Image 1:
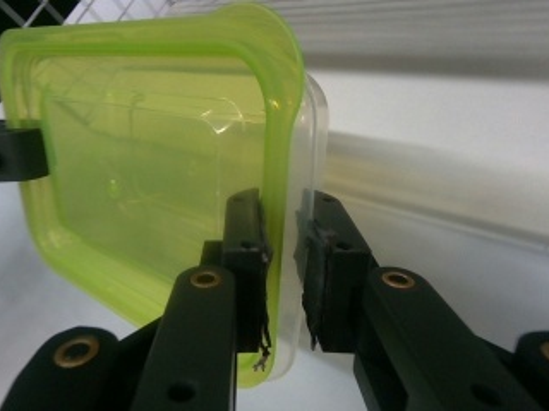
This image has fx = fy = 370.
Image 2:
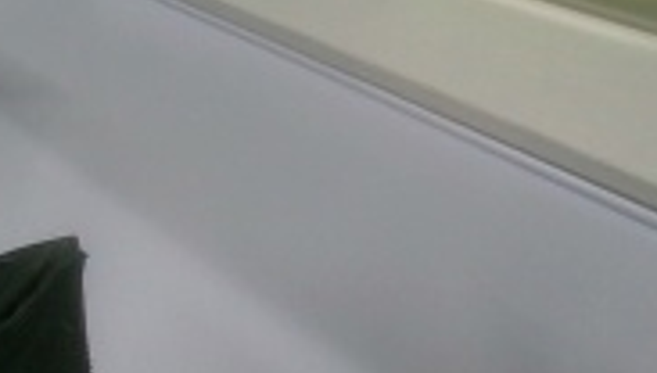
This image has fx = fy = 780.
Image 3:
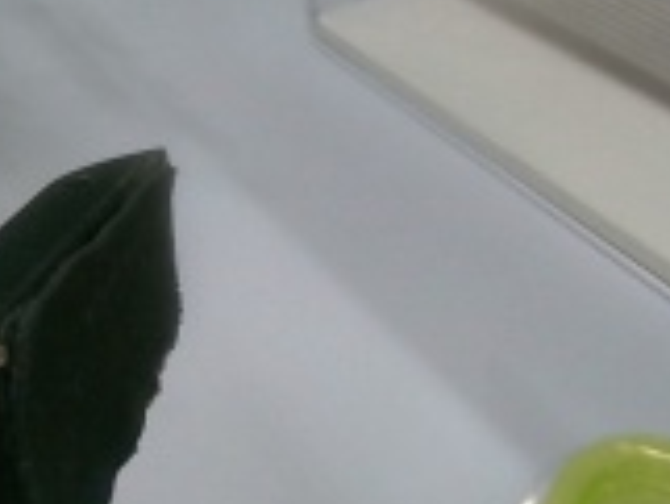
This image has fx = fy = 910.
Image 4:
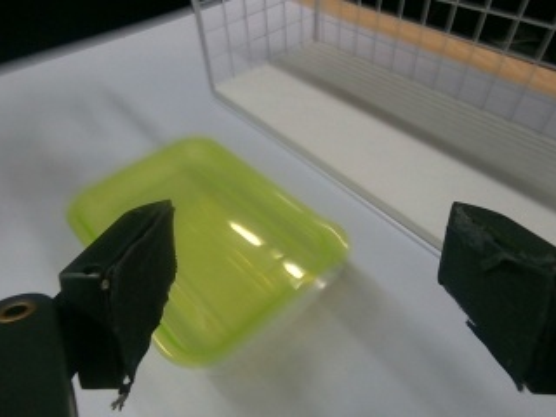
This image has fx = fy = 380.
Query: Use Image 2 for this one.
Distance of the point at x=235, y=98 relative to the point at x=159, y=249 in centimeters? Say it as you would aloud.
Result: seven centimetres
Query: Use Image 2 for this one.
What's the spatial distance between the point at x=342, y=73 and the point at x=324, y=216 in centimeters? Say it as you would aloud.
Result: six centimetres
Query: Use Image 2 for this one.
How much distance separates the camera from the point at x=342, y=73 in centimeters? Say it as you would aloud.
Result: twenty-eight centimetres
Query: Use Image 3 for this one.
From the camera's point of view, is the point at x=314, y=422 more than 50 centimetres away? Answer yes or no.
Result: no
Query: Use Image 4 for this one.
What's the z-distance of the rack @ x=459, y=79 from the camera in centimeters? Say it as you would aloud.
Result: thirty-nine centimetres
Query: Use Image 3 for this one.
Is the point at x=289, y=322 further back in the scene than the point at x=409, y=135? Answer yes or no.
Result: no
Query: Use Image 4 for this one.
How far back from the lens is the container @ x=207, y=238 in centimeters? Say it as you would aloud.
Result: twenty-seven centimetres
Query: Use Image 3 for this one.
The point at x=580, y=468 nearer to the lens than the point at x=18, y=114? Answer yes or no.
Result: yes
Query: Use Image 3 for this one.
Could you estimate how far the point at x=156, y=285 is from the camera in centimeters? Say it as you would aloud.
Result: nine centimetres
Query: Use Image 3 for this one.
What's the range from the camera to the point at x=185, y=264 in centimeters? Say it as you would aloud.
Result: thirty-three centimetres
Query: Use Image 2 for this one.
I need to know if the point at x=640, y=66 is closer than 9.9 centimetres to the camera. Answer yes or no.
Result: no
